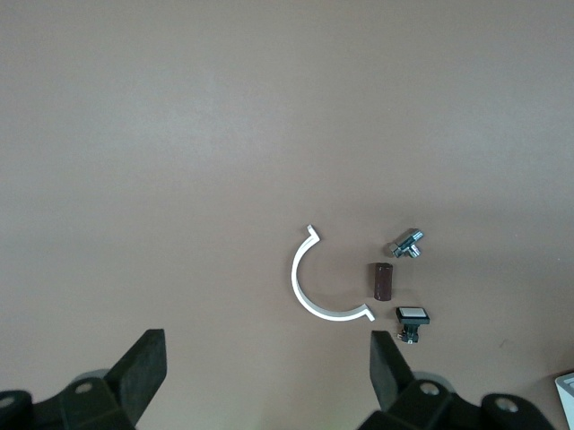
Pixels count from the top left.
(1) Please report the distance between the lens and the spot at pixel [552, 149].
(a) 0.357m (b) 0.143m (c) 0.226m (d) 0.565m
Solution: (d)
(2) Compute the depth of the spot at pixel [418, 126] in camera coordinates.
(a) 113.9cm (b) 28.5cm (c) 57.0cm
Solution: (c)
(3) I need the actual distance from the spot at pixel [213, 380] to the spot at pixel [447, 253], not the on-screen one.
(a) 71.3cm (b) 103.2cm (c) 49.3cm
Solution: (c)
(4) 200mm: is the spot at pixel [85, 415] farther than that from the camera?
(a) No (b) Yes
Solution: (a)
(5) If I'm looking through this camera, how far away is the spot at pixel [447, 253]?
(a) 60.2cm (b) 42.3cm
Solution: (a)
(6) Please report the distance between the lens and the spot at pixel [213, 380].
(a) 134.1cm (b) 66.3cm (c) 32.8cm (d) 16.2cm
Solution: (b)
